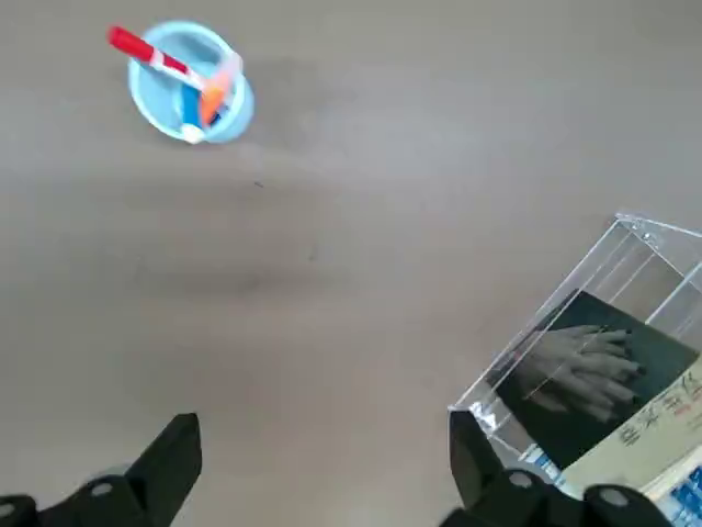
(1) Can you tell if pixel column 585, row 359 is closer to the camera than pixel column 304, row 379?
Options: No | Yes
Solution: Yes
(2) In this picture, how far from the camera is the book at column 598, row 373?
Options: 174.4 centimetres | 21.0 centimetres | 42.6 centimetres | 86.2 centimetres
Solution: 42.6 centimetres
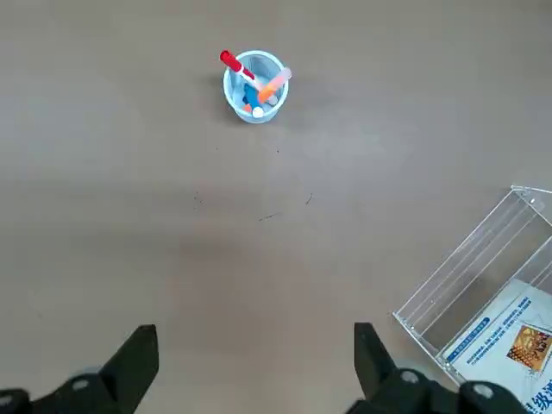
(3) In this picture, how far from the camera is the rack at column 469, row 285?
Options: 60.5 centimetres | 13.5 centimetres | 28.6 centimetres | 6.4 centimetres
Solution: 60.5 centimetres
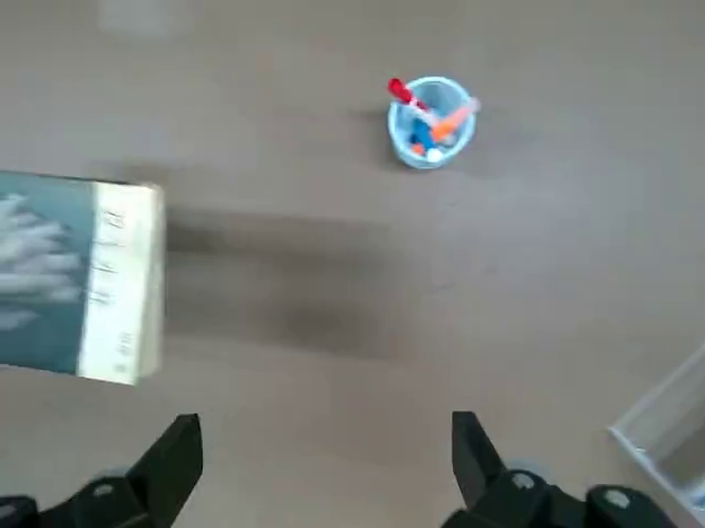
(4) In this picture, how far from the camera is the red pen at column 407, row 94?
Options: 25.6 centimetres | 44.3 centimetres
Solution: 44.3 centimetres
